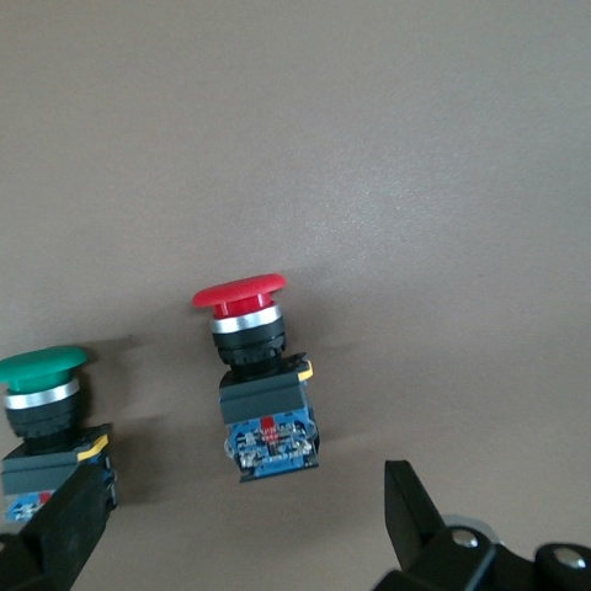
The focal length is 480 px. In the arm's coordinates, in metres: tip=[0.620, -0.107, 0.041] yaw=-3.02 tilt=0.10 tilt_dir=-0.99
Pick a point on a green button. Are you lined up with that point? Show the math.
Green button: pixel (47, 413)
Spot straight below the gripper: (252, 442)
Gap right in the image: about -0.084 m
Gap up in the image: about 0.012 m
Image right, in the arm's axes = (cos(yaw), sin(yaw)) = (cos(-3.02), sin(-3.02)) = (-0.993, -0.121)
Image up, in the arm's axes = (-sin(yaw), cos(yaw)) = (0.121, -0.993)
Move = gap right * image right + gap up * image up = -0.084 * (-0.993, -0.121) + 0.012 * (0.121, -0.993) = (0.085, -0.002) m
Target = tip + move = (0.620, -0.107) + (0.085, -0.002) = (0.705, -0.109) m
Length of the move = sqrt(0.085^2 + (-0.002)^2) = 0.085 m
Lined up (within 0.02 m)? 0.085 >= 0.02, so no
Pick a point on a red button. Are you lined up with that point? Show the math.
Red button: pixel (255, 369)
Spot straight below the gripper: (252, 442)
Gap right in the image: about 0.001 m
Gap up in the image: about 0.028 m
Image right, in the arm's axes = (cos(yaw), sin(yaw)) = (cos(-3.02), sin(-3.02)) = (-0.993, -0.121)
Image up, in the arm's axes = (-sin(yaw), cos(yaw)) = (0.121, -0.993)
Move = gap right * image right + gap up * image up = 0.001 * (-0.993, -0.121) + 0.028 * (0.121, -0.993) = (0.002, -0.028) m
Target = tip + move = (0.620, -0.107) + (0.002, -0.028) = (0.622, -0.135) m
Length of the move = sqrt(0.002^2 + (-0.028)^2) = 0.028 m
Lined up (within 0.02 m)? 0.028 >= 0.02, so no
